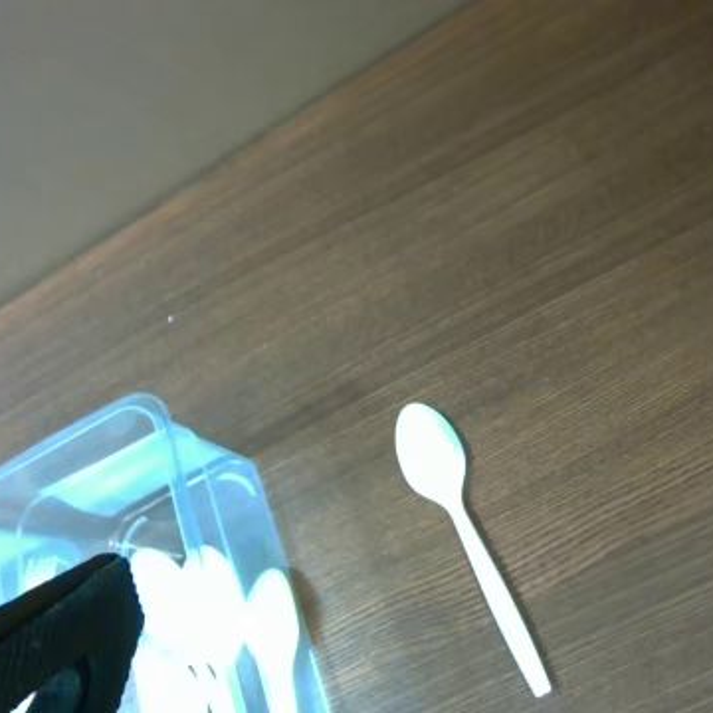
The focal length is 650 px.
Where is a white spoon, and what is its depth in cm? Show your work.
Position in the image: (270, 603)
Endpoints: (248, 640), (298, 640)
Span in the image = 298 - 248 = 50 px
True span ~ 2.7 cm
Distance = focal length * true span / span in the image = 650 * 2.7 / 50 = 35.1 cm
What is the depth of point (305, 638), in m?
0.35
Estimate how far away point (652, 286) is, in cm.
37.1
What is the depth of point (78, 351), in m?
0.48
